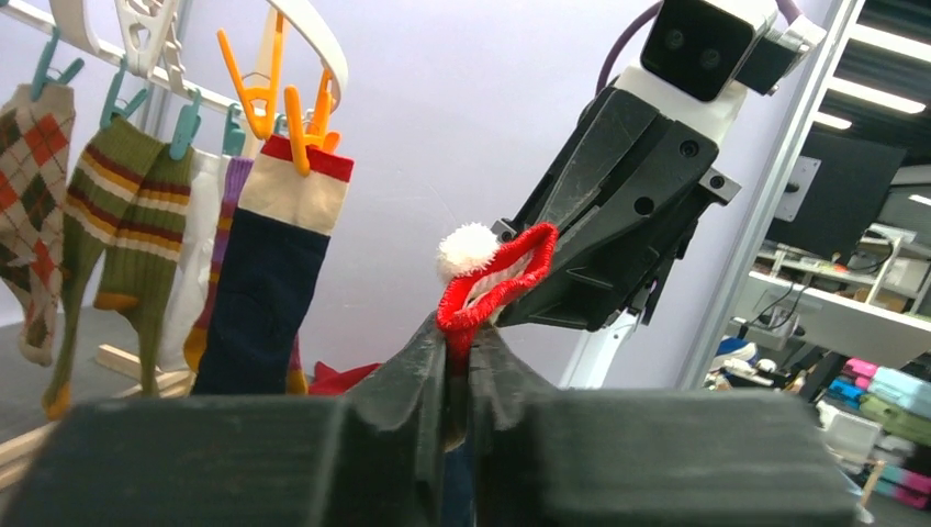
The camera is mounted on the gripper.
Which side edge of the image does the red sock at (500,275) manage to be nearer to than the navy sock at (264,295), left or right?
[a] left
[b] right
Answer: b
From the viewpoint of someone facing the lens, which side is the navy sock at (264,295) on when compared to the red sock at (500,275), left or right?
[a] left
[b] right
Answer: b
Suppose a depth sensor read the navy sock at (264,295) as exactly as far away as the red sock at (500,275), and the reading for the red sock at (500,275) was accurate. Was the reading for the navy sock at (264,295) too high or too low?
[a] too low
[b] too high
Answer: a
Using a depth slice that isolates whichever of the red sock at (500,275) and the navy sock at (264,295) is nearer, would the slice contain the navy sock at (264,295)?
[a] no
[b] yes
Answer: a
